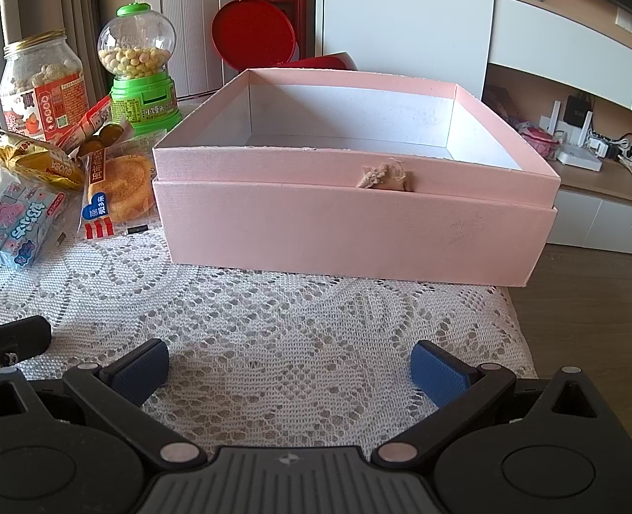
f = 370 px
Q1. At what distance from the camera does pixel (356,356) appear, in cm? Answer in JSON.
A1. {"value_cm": 15.1}

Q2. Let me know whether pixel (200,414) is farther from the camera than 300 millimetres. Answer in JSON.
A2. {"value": false}

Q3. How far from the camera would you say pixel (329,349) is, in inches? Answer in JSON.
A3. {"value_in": 6.0}

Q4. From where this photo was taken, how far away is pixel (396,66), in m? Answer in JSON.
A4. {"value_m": 0.824}

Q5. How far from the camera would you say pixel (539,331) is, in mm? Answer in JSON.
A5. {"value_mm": 867}

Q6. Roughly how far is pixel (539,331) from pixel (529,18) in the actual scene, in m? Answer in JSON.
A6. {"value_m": 0.833}

